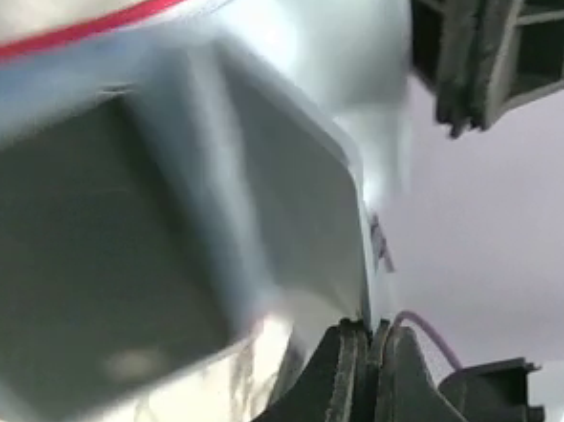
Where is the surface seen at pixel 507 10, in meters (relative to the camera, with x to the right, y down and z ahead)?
(0.058, -0.052, 0.188)

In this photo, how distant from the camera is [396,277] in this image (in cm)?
73.9

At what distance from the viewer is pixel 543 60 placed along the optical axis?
0.781ft

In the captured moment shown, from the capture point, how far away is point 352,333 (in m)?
0.134

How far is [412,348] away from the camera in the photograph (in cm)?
12.5

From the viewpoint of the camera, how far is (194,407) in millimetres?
361

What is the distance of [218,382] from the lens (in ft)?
1.277

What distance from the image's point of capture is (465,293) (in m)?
0.730

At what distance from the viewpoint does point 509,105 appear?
0.698 ft

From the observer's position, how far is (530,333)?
73.4cm
